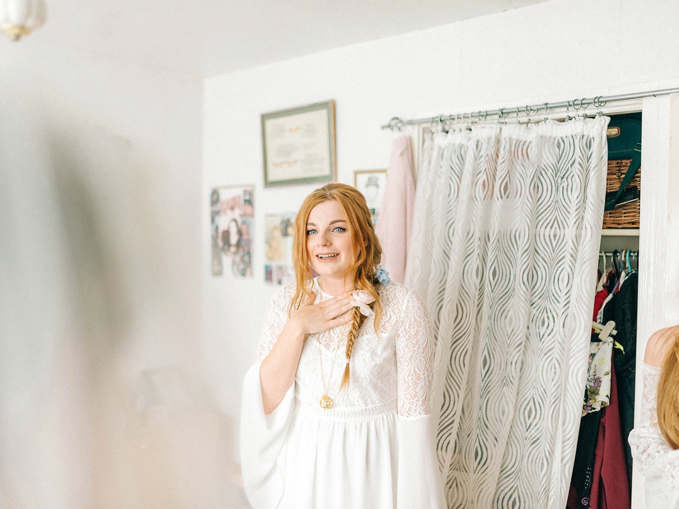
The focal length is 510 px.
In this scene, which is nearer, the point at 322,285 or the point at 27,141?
the point at 27,141

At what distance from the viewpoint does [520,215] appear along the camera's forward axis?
4.72 feet

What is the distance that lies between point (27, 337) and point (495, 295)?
3.92 feet

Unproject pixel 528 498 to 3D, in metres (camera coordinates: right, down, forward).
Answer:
(0.49, 0.64, 1.35)

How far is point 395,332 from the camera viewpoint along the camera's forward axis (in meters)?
1.02

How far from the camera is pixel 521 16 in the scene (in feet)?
4.88

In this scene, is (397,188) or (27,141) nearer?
(27,141)

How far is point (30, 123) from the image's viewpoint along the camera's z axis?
54cm

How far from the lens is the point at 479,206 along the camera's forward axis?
148cm

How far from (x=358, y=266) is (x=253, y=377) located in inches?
11.7

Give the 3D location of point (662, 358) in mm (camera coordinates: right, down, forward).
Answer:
(740, 239, 1185)

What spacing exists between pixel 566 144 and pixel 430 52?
543 mm

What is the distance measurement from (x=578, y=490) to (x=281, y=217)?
1.33m

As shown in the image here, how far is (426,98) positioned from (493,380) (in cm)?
90

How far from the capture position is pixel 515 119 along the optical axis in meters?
1.51

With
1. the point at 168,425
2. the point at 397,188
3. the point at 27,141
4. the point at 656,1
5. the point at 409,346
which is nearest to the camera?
the point at 27,141

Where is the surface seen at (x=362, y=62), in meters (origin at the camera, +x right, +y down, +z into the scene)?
(0.08, -0.67, 1.79)

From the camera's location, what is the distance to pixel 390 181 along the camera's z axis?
1670mm

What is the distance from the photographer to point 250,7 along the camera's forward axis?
133cm

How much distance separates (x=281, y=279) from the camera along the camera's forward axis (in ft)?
6.48

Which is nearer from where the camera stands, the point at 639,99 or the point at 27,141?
the point at 27,141

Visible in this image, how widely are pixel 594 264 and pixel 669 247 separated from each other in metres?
0.17

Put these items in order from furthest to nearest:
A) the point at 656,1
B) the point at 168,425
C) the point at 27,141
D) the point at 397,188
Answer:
the point at 397,188, the point at 656,1, the point at 168,425, the point at 27,141
